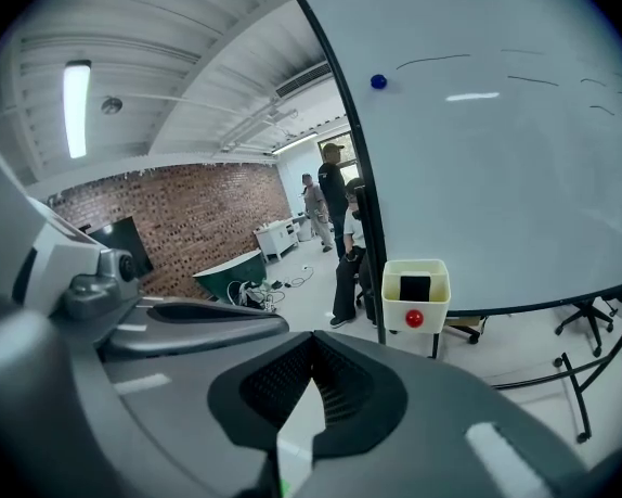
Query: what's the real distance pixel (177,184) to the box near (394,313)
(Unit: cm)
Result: 314.6 centimeters
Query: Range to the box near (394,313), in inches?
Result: 10.1 inches
